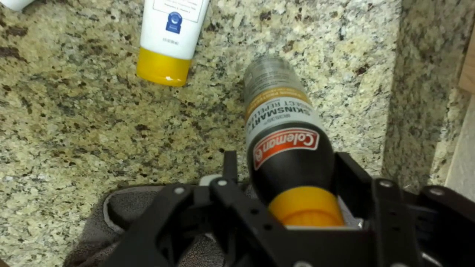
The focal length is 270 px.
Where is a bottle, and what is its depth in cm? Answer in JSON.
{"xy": [291, 156], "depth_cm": 13.6}
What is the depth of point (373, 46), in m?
0.260
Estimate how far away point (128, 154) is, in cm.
30.5
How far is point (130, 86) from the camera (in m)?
0.260
